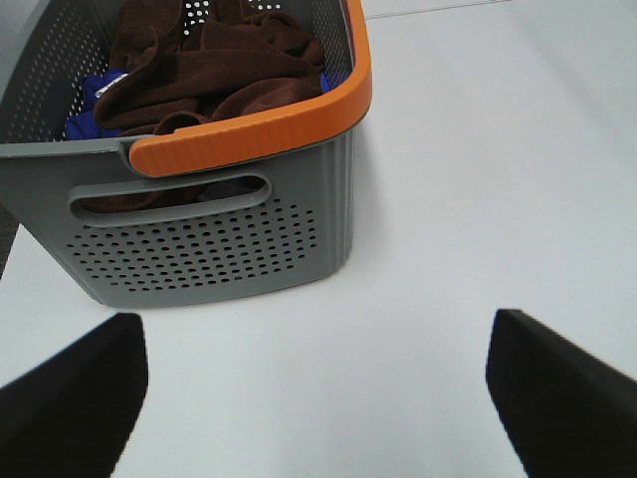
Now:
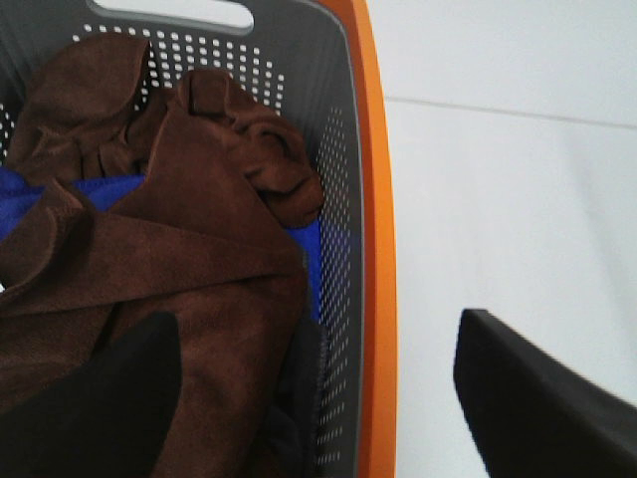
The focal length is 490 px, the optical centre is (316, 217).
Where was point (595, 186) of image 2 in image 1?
[539, 32]
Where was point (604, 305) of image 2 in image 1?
[562, 93]
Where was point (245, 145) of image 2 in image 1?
[260, 28]
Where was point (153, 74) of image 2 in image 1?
[190, 13]
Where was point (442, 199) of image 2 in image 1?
[419, 64]
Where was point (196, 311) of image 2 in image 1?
[249, 87]
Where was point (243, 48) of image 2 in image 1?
out of view
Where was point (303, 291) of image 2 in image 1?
[318, 82]
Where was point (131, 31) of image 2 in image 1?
out of view
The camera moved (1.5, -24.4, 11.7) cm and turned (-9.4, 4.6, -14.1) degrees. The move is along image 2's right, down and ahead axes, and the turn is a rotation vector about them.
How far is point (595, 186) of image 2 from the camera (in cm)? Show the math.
In image 1: (539, 32)
Lens distortion: small
Without the rotation = (539, 32) rotated by (9.4, -4.6, 14.1) degrees = (556, 2)
Disparity in y = 2 - 186 = -184 px
Pixels from centre = 2 - 217 = -215 px
Depth = (focal length * move down - pixels from centre * move ahead) / disparity = (490 * (-24.4) - (-215) * 11.7) / (-184) = (-11956 - (-2515.5)) / (-184) = -9440.5 / (-184) = 51.3 cm
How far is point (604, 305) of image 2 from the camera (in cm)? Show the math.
In image 1: (562, 93)
Lens distortion: small
Without the rotation = (562, 93) rotated by (9.4, -4.6, 14.1) degrees = (557, 72)
Disparity in y = 72 - 305 = -233 px
Pixels from centre = 72 - 217 = -145 px
Depth = (focal length * move down - pixels from centre * move ahead) / disparity = (490 * (-24.4) - (-145) * 11.7) / (-233) = (-11956 - (-1696.5)) / (-233) = -10259.5 / (-233) = 44.0 cm
